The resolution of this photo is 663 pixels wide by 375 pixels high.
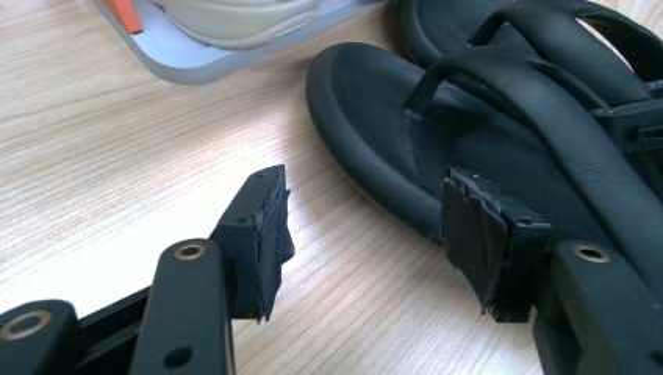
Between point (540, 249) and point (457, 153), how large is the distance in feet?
0.427

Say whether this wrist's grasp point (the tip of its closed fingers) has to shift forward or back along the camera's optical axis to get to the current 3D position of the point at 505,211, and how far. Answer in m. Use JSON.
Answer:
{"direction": "back", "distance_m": 0.033}

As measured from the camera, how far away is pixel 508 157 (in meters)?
0.202

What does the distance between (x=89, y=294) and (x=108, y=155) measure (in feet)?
0.195

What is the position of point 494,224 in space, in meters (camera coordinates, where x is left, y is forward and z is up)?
(-0.038, 0.080, -0.009)

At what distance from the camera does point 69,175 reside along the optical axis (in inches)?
5.56

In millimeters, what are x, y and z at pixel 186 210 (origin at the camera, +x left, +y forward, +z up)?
(64, 149, -10)

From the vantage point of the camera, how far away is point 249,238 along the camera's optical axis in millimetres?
70

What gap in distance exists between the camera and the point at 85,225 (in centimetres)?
13.5

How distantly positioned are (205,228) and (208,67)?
83mm

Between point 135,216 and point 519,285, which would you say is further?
point 135,216

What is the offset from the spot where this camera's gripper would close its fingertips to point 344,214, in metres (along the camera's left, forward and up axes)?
(0.003, 0.057, -0.012)

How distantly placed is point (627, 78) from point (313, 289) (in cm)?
17.1

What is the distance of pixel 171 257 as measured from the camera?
0.220 ft

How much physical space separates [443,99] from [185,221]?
6.41 inches

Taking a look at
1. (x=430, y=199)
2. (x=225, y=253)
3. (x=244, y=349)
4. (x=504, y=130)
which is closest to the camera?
(x=225, y=253)

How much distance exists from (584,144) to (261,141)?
0.451ft

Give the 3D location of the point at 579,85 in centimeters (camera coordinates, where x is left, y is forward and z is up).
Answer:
(-12.1, 16.4, 5.0)

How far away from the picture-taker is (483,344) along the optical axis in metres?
0.162

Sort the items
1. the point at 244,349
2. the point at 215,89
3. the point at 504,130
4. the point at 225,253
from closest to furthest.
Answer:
the point at 225,253, the point at 244,349, the point at 215,89, the point at 504,130

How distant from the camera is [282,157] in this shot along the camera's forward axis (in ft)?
0.564

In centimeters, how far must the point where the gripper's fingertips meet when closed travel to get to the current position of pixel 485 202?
3.9

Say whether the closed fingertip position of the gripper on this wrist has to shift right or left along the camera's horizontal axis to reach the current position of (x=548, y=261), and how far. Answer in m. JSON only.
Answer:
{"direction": "right", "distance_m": 0.038}

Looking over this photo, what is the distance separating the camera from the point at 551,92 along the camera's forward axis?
4.80 inches

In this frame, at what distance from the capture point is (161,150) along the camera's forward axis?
0.513 ft

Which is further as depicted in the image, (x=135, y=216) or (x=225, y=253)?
(x=135, y=216)

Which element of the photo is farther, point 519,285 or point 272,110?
point 272,110
